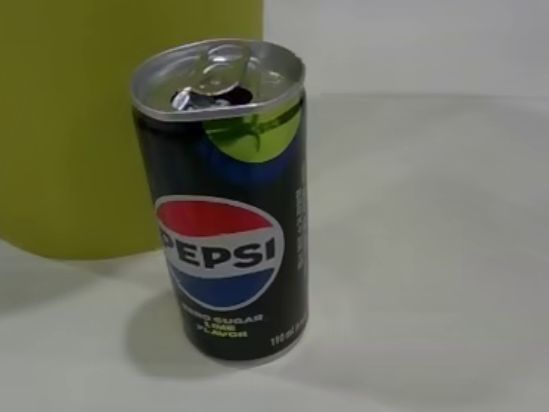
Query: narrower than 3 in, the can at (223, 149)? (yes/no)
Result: yes
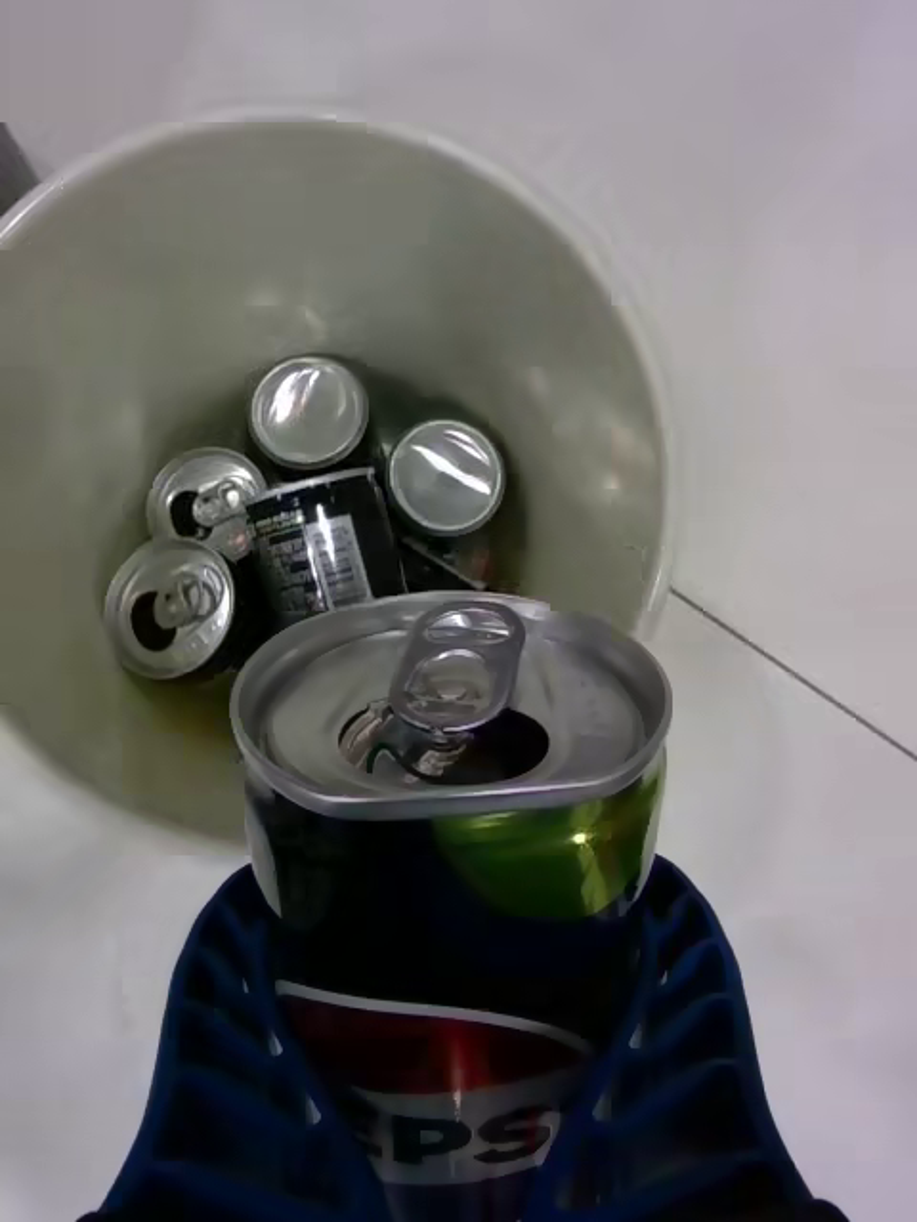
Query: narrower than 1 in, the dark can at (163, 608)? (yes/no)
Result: no
